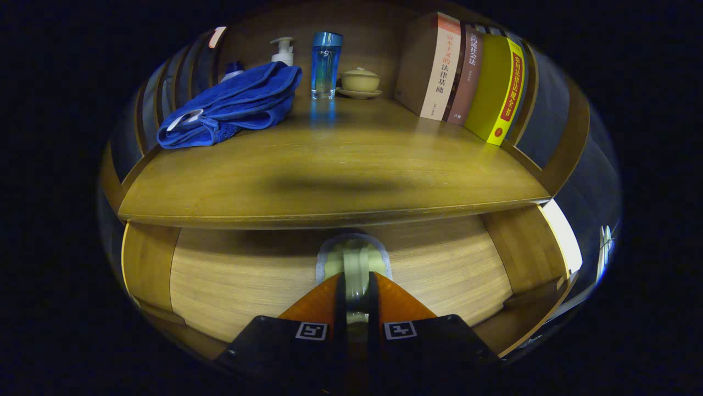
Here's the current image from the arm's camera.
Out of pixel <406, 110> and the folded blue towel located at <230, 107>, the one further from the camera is pixel <406, 110>.
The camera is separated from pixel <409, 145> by 15.2cm.
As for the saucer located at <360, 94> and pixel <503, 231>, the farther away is the saucer located at <360, 94>.
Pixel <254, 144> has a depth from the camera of 13.3cm.
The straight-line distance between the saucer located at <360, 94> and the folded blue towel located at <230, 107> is 23.7cm.
